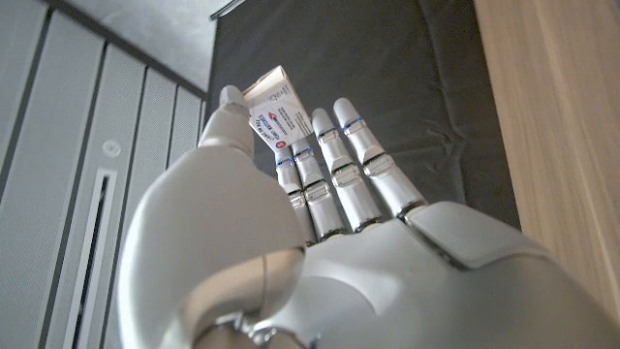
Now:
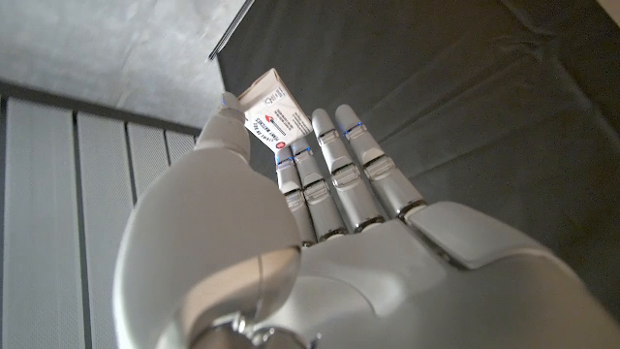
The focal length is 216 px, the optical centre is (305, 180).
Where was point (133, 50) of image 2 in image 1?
out of view
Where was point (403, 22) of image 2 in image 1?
[371, 70]
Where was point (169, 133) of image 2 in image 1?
[150, 71]
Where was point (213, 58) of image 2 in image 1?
[214, 20]
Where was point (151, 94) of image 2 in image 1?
[143, 25]
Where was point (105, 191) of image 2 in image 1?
[58, 101]
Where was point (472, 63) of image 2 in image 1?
[405, 131]
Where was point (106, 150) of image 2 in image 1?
[73, 61]
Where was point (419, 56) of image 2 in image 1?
[372, 105]
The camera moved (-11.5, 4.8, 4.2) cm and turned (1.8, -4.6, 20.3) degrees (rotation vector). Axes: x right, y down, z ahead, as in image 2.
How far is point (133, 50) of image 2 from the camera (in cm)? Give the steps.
In image 1: out of view, so can't triangulate
Estimated depth ≈ 97.9 cm
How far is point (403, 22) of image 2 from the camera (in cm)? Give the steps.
In image 1: (371, 70)
Lens distortion: small, but non-square pixels can throw off triangulation
Estimated depth ≈ 50.7 cm
